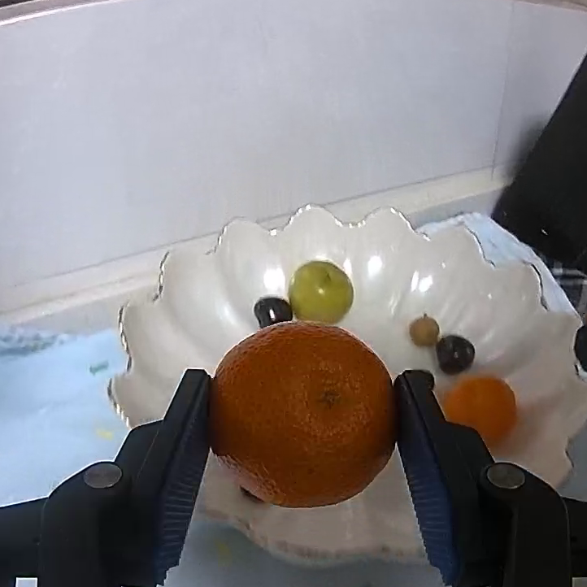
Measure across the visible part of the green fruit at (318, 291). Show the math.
Actual size ≈ 4.7 cm
Opposite edges: (288, 287), (353, 296)
Apparent size = √((353 - 288)² + (296 - 287)²) = 66 px
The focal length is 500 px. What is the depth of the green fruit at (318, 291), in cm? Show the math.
Distance = focal length · actual size / apparent size = 500 · 4.7 / 66 = 35.6 cm
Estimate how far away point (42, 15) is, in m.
0.25
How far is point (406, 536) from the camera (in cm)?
19.6
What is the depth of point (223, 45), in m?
0.32
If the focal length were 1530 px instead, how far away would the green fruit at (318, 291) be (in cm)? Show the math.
Distance = focal length · actual size / apparent size = 1530 · 4.7 / 66 = 109.0 cm
